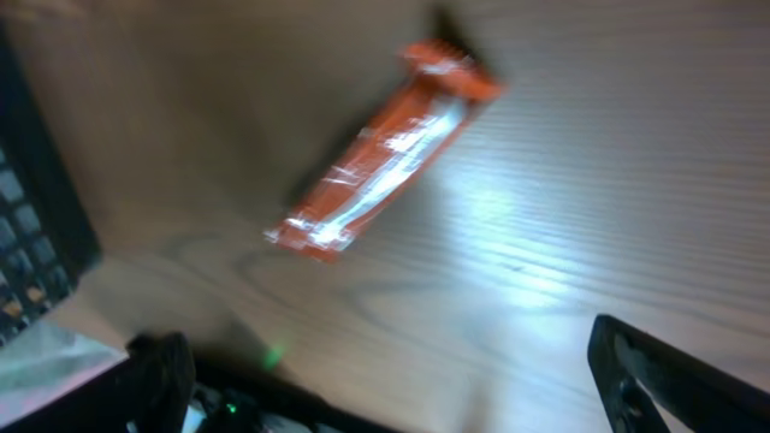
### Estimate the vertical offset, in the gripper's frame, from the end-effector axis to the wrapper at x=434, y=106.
Up by 3.8 centimeters

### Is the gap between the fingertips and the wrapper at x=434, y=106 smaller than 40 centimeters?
Yep

